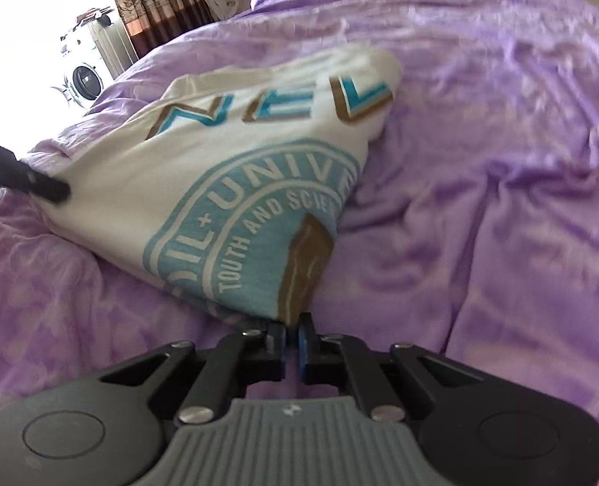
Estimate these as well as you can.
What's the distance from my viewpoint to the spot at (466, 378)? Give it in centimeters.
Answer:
6.9 centimeters.
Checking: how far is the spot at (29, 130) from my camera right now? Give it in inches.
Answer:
66.1 inches.
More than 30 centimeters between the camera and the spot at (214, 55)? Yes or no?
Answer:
Yes.
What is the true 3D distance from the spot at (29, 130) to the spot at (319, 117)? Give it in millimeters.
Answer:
2603 millimeters.
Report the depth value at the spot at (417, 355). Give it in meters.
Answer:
0.082 meters.
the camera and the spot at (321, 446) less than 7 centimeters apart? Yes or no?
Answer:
Yes.
